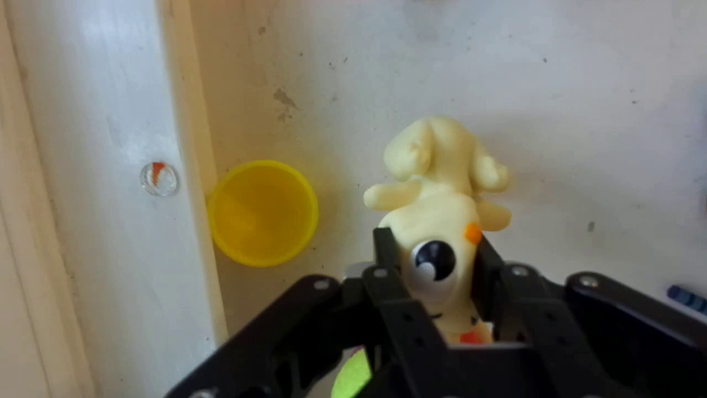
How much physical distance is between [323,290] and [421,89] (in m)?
0.151

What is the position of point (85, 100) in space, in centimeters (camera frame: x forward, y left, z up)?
(19.6, 13.0, 4.9)

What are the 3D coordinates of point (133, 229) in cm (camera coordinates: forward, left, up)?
(20.3, 11.1, -1.4)

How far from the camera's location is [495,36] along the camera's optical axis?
0.216m

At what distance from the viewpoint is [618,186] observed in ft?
0.706

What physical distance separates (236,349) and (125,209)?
5.59 inches

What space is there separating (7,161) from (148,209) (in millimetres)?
70

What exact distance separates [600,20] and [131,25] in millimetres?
225

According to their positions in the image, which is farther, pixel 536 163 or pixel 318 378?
pixel 536 163

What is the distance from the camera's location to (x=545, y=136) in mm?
219

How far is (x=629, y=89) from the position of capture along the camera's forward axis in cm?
20.6

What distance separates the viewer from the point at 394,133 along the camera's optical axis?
0.778 feet

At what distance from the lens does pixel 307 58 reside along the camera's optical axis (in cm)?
24.1

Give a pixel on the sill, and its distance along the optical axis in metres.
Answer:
(111, 221), 0.205 metres

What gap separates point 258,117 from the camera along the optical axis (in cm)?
25.4

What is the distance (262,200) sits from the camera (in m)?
0.242

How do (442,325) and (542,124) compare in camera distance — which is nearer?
(442,325)
